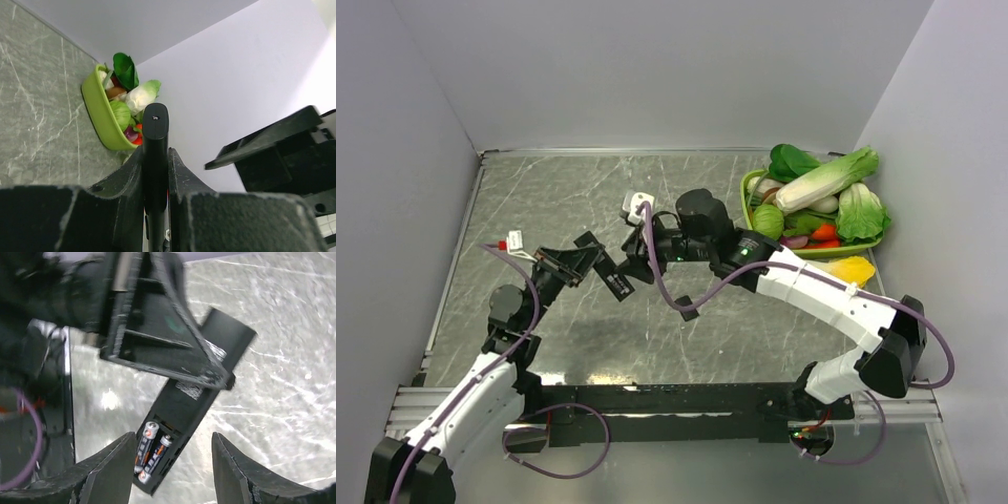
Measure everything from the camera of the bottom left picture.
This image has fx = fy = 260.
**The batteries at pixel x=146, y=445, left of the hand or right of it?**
left

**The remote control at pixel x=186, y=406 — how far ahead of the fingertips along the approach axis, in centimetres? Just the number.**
4.1

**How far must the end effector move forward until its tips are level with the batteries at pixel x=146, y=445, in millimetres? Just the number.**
23

